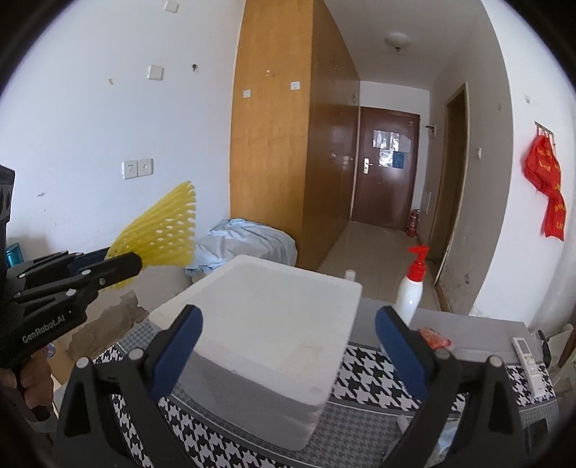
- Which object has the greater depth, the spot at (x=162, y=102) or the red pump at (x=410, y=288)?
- My answer is the spot at (x=162, y=102).
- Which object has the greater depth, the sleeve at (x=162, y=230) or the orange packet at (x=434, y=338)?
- My answer is the orange packet.
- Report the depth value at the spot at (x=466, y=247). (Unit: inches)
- Depth: 51.1 inches.
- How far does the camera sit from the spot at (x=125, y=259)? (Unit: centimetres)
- Estimated at 12.7 centimetres.
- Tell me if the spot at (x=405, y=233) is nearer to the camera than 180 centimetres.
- no
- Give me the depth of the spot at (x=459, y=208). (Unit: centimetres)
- Maybe 152.3 centimetres.
